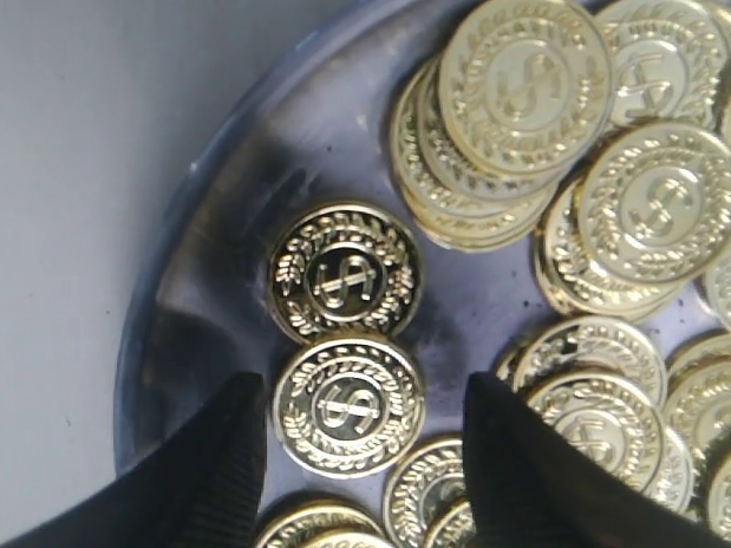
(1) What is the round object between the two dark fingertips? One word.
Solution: Coin
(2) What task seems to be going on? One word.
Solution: Grasping
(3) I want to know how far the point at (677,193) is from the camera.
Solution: 4.6 inches
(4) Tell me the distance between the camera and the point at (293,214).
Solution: 4.7 inches
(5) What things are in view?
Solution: Gold-coloured coins with dollar signs, a round dark dish, a pale grey surface and two black gripper fingers.
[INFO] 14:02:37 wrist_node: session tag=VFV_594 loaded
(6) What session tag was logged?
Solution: The logged session tag was VFV_594.
